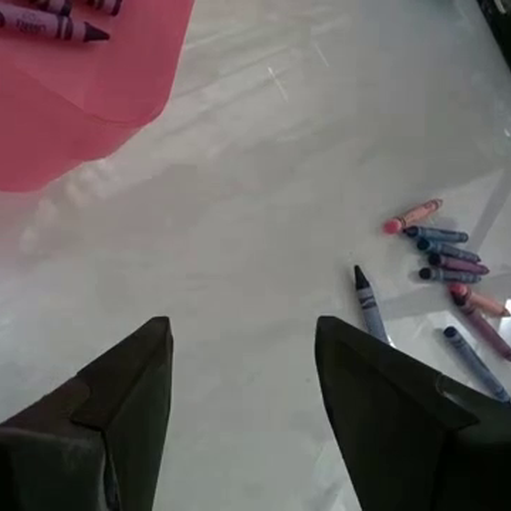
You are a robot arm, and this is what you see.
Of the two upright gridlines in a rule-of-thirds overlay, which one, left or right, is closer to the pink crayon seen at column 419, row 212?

Right

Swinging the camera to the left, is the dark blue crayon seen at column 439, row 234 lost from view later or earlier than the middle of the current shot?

Earlier

